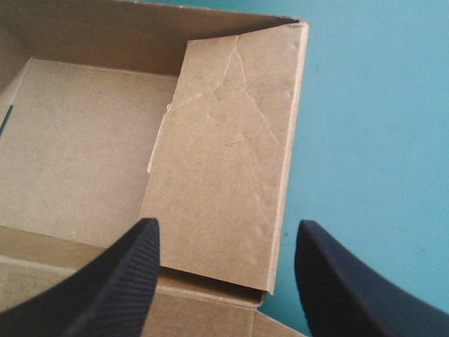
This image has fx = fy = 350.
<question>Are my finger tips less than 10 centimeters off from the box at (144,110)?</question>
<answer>Nope</answer>
